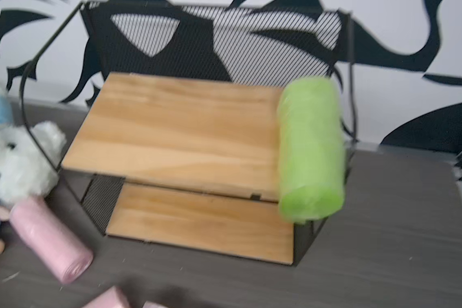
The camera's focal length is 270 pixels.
How far is the pink roll at (62, 252) to the lime green plastic trash-bag roll at (312, 154) (m)? Number only. 0.342
Which has more distance from the camera: the pink roll at (62, 252) or the lime green plastic trash-bag roll at (312, 154)? pink roll
How much is the width of the lime green plastic trash-bag roll at (312, 154) (m)? Number only. 0.054
